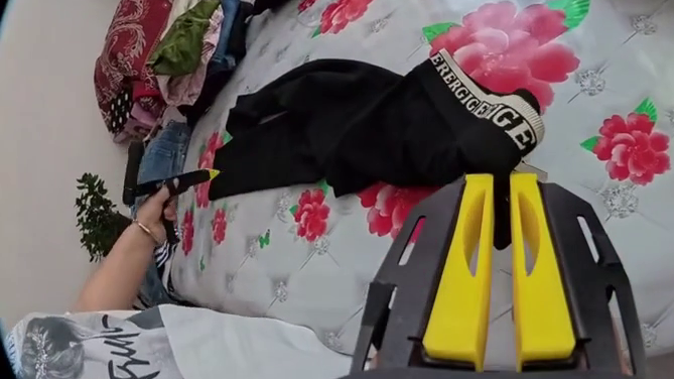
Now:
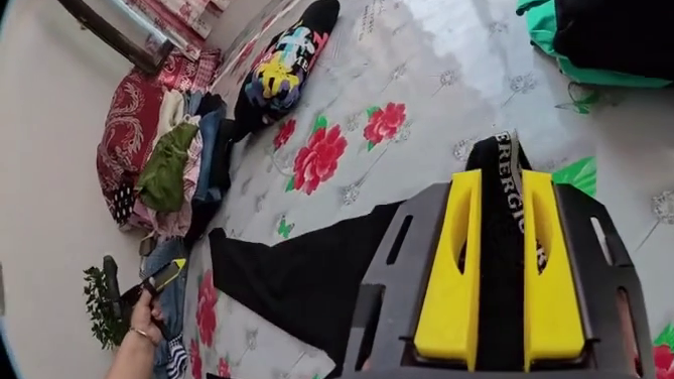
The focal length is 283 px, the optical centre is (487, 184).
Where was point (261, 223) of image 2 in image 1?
[282, 68]
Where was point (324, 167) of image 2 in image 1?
[354, 12]
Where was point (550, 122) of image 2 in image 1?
out of view
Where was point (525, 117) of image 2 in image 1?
out of view
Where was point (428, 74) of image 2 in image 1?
out of view
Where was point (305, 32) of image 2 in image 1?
out of view
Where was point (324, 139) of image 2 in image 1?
out of view
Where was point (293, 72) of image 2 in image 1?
out of view
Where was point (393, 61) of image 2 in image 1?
out of view
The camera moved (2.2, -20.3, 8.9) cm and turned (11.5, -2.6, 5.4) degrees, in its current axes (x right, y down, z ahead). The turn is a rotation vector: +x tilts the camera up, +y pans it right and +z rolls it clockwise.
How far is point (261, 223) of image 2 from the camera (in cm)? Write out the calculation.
Same point in image 1: (282, 68)
Lens distortion: too large to triangulate
Depth ≈ 52.8 cm
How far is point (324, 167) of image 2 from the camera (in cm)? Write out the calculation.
Same point in image 1: (354, 12)
Lens distortion: too large to triangulate
Depth ≈ 50.4 cm
